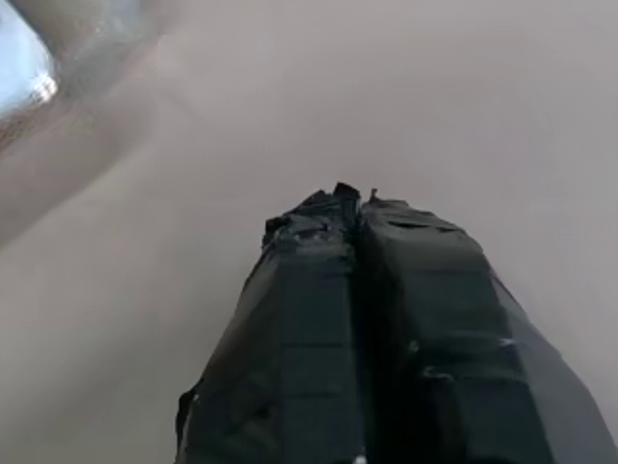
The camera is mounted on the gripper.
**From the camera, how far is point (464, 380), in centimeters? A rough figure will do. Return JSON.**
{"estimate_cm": 6}

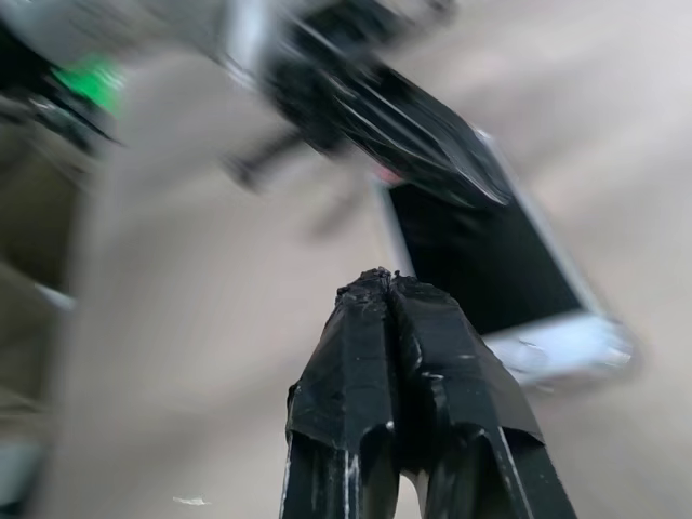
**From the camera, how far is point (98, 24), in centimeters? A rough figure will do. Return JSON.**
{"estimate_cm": 21}

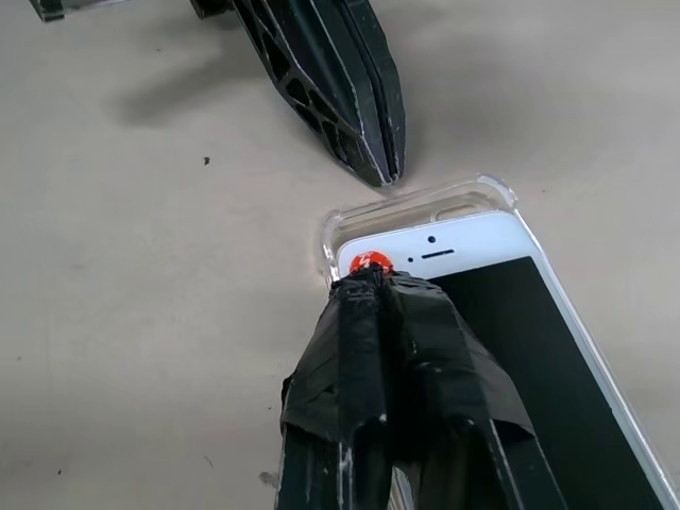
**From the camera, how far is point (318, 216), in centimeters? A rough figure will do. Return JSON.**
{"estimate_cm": 12}

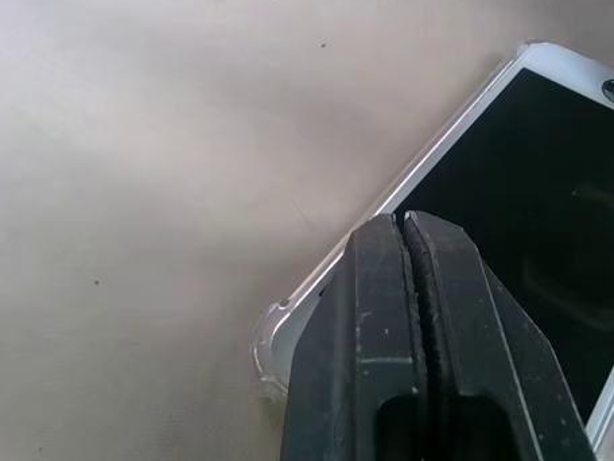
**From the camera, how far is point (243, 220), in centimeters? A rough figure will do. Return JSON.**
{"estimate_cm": 11}

